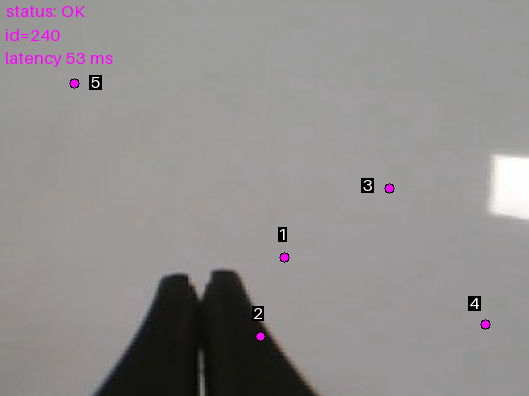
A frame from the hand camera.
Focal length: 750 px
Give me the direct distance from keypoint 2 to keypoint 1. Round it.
About 18 cm.
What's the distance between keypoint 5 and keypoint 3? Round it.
About 15 cm.
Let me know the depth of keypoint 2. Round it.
Keypoint 2 sits about 9 cm away.
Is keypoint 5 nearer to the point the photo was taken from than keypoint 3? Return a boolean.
false
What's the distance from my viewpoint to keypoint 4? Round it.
Keypoint 4 sits about 24 cm away.
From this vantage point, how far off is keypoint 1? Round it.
Roughly 27 cm from the viewpoint.
